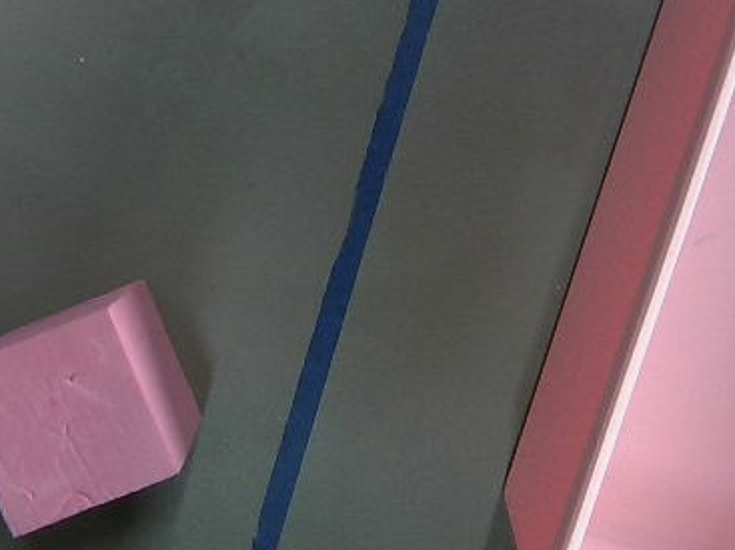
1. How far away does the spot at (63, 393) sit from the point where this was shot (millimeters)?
299mm
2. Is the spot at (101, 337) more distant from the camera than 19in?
No
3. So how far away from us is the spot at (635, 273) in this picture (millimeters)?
280mm
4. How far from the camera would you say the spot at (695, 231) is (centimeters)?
35.7cm
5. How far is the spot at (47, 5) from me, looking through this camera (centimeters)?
33.8cm
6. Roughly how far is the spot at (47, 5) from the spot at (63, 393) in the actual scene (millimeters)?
148mm
